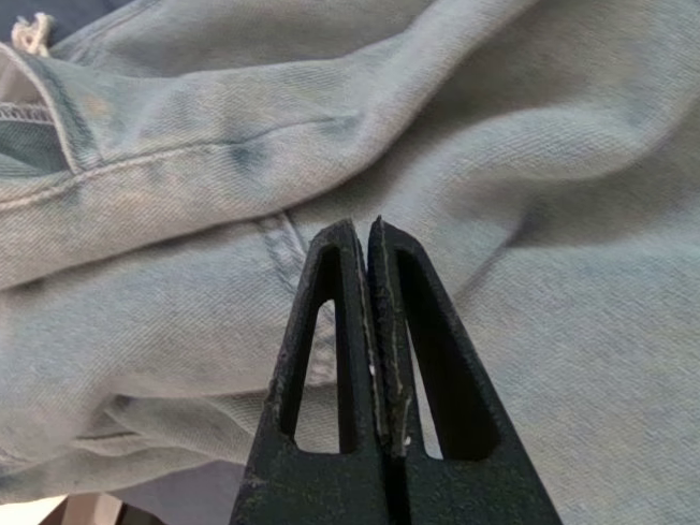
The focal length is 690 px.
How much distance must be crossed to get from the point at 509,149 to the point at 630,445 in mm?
81

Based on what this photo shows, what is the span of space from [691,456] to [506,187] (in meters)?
0.081

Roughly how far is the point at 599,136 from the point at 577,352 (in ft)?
0.183

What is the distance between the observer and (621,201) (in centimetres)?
19.6

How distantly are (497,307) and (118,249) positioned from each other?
0.356ft

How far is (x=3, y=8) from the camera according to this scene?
1.060ft

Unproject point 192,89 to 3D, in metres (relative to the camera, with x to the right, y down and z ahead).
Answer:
(-0.046, -0.050, 0.197)

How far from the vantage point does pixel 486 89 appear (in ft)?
0.645

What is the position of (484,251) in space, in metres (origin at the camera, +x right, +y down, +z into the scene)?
(0.036, -0.003, 0.191)

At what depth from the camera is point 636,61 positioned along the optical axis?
184mm

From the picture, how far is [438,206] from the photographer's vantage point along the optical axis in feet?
0.607

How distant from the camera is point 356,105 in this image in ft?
0.619

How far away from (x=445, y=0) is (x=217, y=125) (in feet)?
0.231

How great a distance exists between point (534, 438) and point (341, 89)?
10.8 centimetres

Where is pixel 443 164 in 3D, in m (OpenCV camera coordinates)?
(0.024, -0.026, 0.185)

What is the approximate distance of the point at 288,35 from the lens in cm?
22.0

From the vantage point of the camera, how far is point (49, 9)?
1.017ft

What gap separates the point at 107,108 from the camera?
199mm
